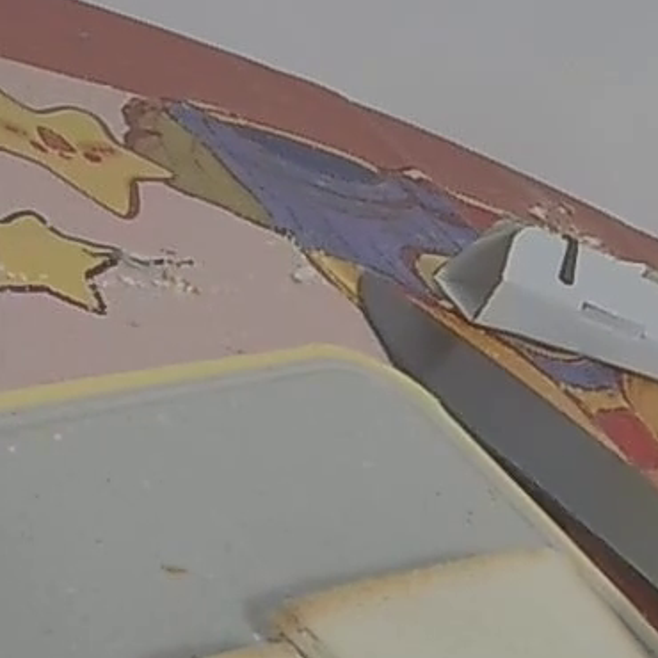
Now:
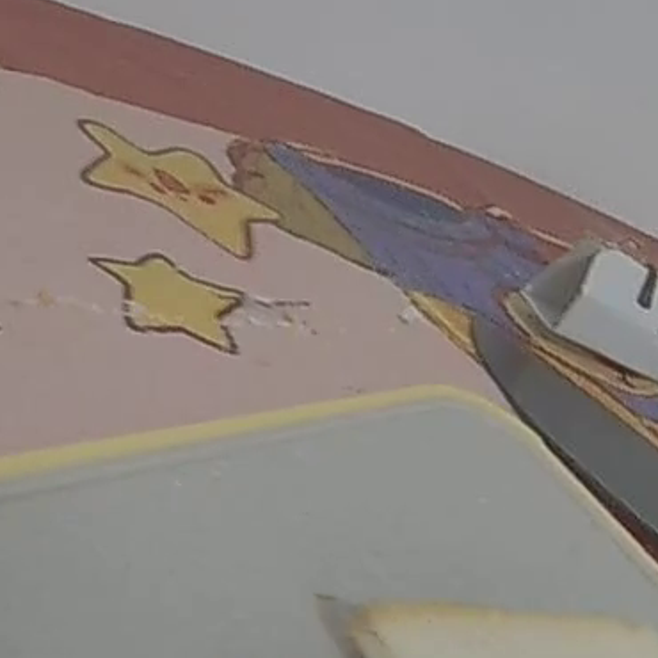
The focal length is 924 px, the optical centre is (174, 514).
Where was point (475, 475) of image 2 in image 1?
[364, 438]
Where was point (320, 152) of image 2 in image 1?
[227, 112]
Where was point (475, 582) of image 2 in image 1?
[354, 550]
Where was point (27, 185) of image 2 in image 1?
out of view
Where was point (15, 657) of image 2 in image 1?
out of view
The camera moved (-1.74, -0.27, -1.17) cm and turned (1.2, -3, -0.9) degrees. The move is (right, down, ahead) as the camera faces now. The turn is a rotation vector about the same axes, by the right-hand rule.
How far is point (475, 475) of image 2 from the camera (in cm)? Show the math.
Same point in image 1: (364, 438)
Lens distortion: too large to triangulate
Depth by eye ≈ 20.4 cm
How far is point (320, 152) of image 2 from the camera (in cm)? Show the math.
Same point in image 1: (227, 112)
Lens distortion: too large to triangulate
Depth by eye ≈ 34.8 cm
